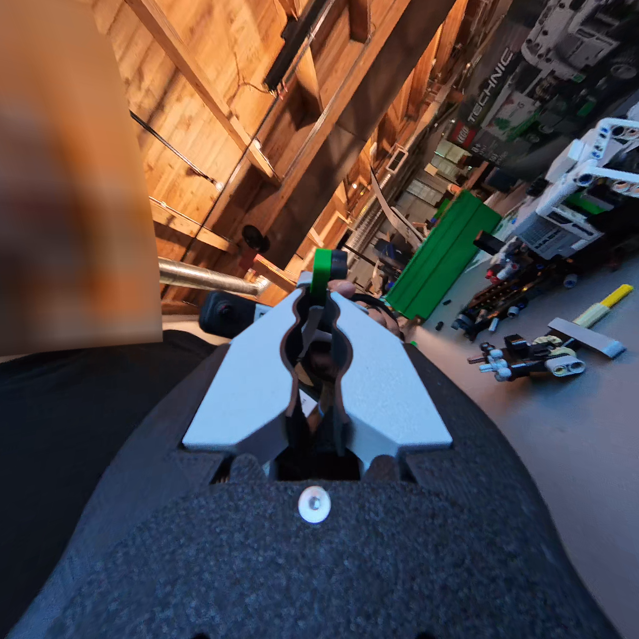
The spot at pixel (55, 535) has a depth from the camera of 17.3 cm.
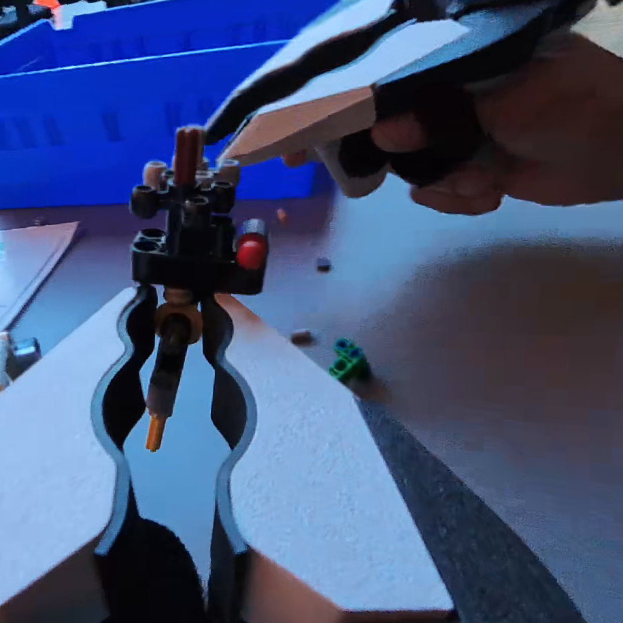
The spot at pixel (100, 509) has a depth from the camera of 6.9 cm.
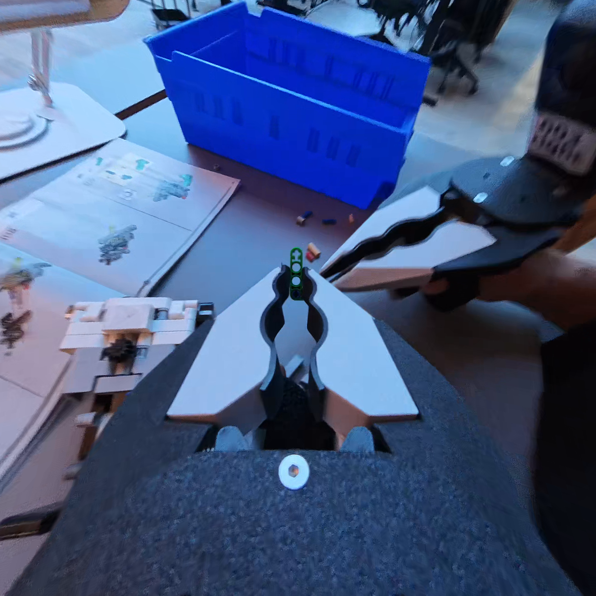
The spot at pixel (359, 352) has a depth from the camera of 8.2 cm.
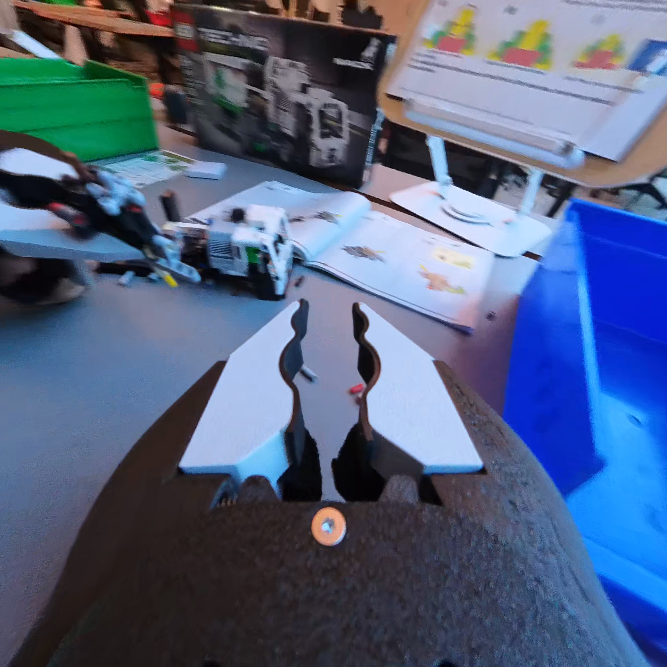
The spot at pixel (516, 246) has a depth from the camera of 40.0 cm.
